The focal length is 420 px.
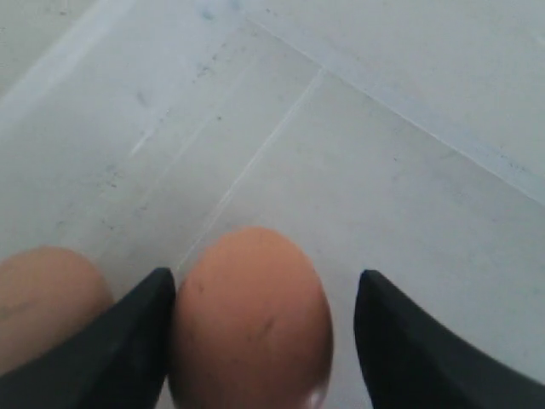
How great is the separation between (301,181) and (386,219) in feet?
0.109

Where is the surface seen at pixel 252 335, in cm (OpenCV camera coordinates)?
(-0.4, 3.3, 9.3)

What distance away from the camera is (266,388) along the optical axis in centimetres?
9.0

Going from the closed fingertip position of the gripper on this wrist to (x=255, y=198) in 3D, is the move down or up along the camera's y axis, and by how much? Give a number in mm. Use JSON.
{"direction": "up", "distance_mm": 27}

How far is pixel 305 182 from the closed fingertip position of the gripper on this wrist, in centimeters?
4.9

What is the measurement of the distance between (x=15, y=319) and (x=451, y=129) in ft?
0.504

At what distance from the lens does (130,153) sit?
0.152m

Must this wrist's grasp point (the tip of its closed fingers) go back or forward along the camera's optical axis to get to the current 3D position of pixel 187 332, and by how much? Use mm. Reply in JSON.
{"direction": "back", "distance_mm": 23}

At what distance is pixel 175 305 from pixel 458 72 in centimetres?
14.1

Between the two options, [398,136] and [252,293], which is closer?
[252,293]

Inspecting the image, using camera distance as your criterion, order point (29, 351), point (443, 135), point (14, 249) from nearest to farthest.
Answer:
point (29, 351) → point (14, 249) → point (443, 135)

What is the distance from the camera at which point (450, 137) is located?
16.3cm

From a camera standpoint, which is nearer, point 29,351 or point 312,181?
point 29,351

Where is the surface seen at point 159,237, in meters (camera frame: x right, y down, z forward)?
(-0.039, 0.017, 0.145)

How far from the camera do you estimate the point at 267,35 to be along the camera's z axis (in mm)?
171

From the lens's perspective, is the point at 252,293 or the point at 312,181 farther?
the point at 312,181

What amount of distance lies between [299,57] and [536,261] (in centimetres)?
11.6

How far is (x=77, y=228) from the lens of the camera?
0.472ft

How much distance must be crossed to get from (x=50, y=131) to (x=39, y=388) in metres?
0.113

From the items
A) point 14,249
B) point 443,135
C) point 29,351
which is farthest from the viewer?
point 443,135

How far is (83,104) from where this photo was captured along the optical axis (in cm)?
15.8

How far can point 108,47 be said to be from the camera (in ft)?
0.542

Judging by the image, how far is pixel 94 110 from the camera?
0.157m

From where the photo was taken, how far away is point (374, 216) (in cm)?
15.2

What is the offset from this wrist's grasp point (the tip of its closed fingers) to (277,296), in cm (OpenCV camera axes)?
(0.2, -0.6, -2.3)

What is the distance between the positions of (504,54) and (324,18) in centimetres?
7.6

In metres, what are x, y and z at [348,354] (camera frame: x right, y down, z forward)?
(0.025, 0.055, 0.138)
